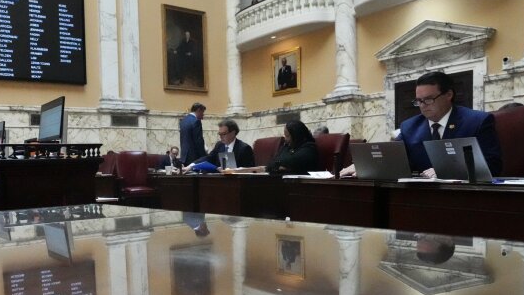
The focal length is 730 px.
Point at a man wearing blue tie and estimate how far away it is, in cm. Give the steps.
Location: (446, 124)
Endpoints: (413, 105), (501, 155)
Size in the image = sqrt((501 - 413)^2 + (155 - 105)^2) = 101 px
Actual size ≈ 55.6 cm
Distance from the camera = focal length * actual size / size in the image = 730 * 55.6 / 101 = 401.9 cm
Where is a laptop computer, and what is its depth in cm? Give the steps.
Location: (456, 159)
Endpoints: (423, 144), (492, 176)
Size in the image = sqrt((492 - 423)^2 + (176 - 144)^2) = 76 px
Actual size ≈ 33.0 cm
Distance from the camera = focal length * actual size / size in the image = 730 * 33.0 / 76 = 317.0 cm
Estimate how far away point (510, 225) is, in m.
2.660
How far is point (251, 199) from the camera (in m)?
5.449
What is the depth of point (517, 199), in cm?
266.2
